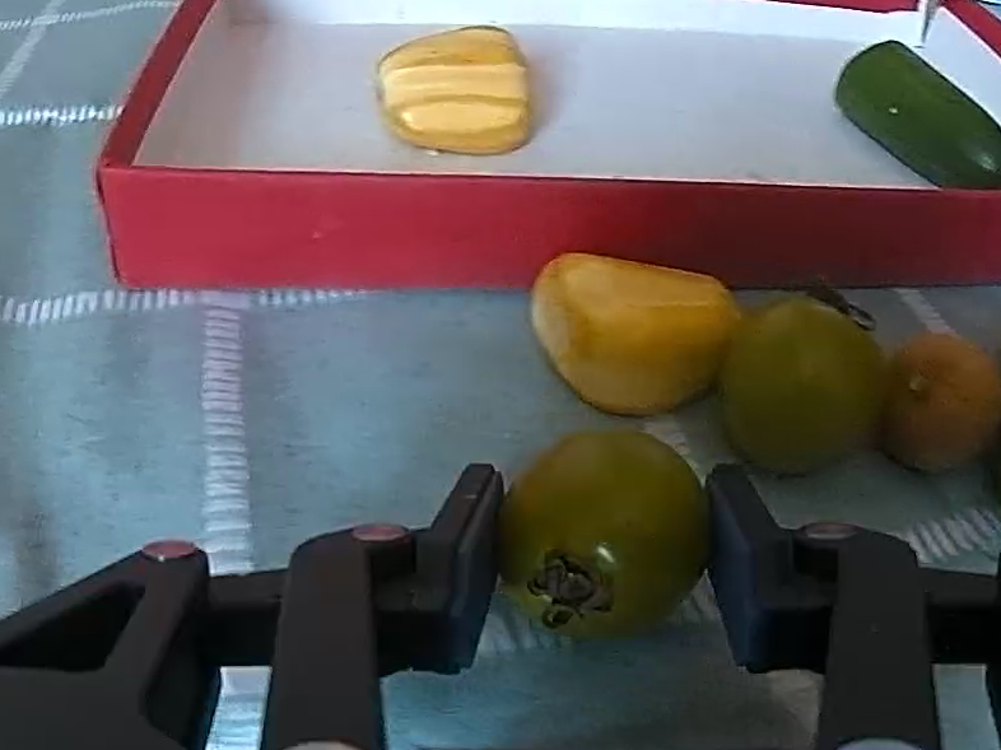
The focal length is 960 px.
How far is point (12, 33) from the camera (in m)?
0.33
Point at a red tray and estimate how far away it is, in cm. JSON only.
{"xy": [641, 227], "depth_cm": 22.5}
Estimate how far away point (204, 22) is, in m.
0.31
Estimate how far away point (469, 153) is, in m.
0.28
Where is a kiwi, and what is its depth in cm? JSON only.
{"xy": [937, 399], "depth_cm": 18.4}
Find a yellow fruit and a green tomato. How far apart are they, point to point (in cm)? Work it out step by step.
Yellow fruit: pixel (631, 330), depth ≈ 19.4 cm
Green tomato: pixel (600, 527), depth ≈ 13.1 cm
Offset in the image plane ≈ 2.4 cm
Depth offset = 19.4 - 13.1 = 6.3 cm
Distance = √(offset in the image plane² + depth offset²) = √(2.4² + 6.3²) = 6.7 cm
